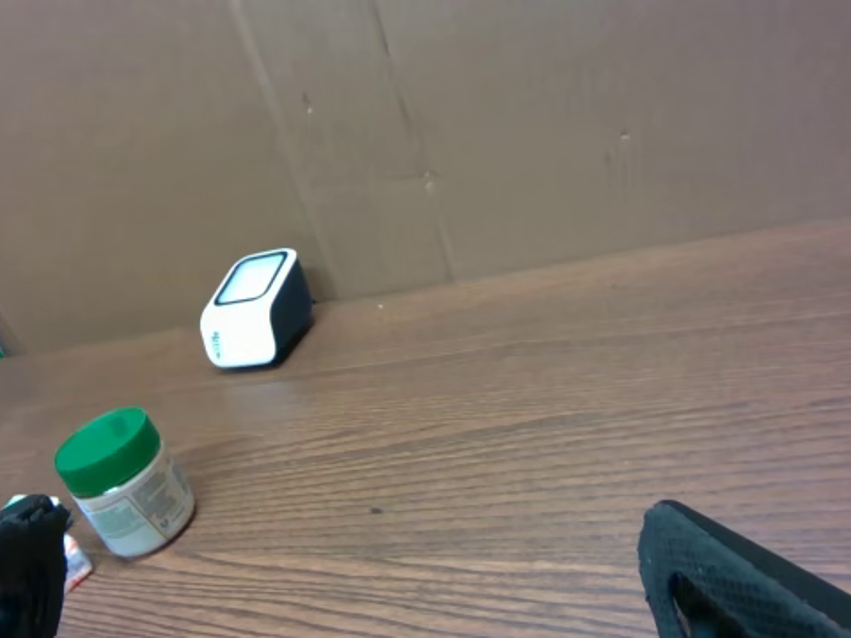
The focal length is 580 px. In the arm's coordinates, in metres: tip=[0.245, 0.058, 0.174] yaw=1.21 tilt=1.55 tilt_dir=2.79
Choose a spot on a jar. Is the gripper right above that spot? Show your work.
Jar: pixel (117, 468)
Where the gripper would land: below the image
Gap right in the image ≈ -0.206 m
Gap up in the image ≈ 0.217 m
Image right, in the arm's axes = (cos(yaw), sin(yaw)) = (cos(1.21), sin(1.21)) = (0.353, 0.936)
Image up, in the arm's axes = (-sin(yaw), cos(yaw)) = (-0.936, 0.353)
Move = gap right × image right + gap up × image up = -0.206 × (0.353, 0.936) + 0.217 × (-0.936, 0.353) = (-0.276, -0.116) m
Goal = tip + move = (0.245, 0.058) + (-0.276, -0.116) = (-0.031, -0.058) m
Distance to move = √((-0.276)² + (-0.116)²) = 0.299 m
Lined up (within 0.02 m)? 0.299 ≥ 0.02, so no
